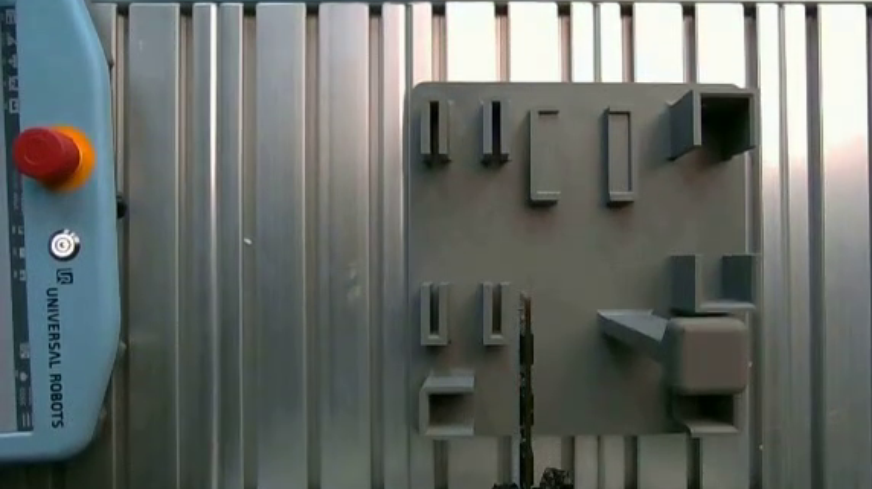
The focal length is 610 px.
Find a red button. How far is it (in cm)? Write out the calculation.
Position in the image: (46, 153)
Opposite edges: (46, 128), (46, 183)
Size in the image = 183 − 128 = 55 px
Real size ≈ 2.9 cm
Distance = focal length × real size ÷ size in the image = 610 × 2.9 ÷ 55 = 32.2 cm
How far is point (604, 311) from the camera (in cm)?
36.8
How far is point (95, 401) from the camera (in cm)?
34.1
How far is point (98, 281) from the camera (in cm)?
33.7
